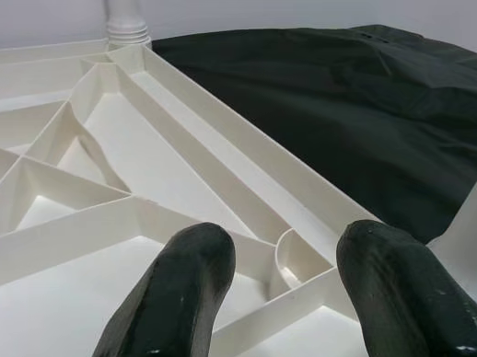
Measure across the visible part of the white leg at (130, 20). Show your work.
Actual size ≈ 4.3 cm
Opposite edges: (107, 23), (144, 19)
Size in the image = √((144 - 107)² + (23 - 19)²) = 37 px
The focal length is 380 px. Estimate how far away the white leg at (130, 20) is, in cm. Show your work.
Distance from the camera = focal length · actual size / size in the image = 380 · 4.3 / 37 = 44.2 cm
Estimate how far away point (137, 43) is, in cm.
43.0
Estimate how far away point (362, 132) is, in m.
0.369
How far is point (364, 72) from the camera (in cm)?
47.3
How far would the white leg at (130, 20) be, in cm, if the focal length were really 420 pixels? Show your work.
Distance from the camera = focal length · actual size / size in the image = 420 · 4.3 / 37 = 48.8 cm
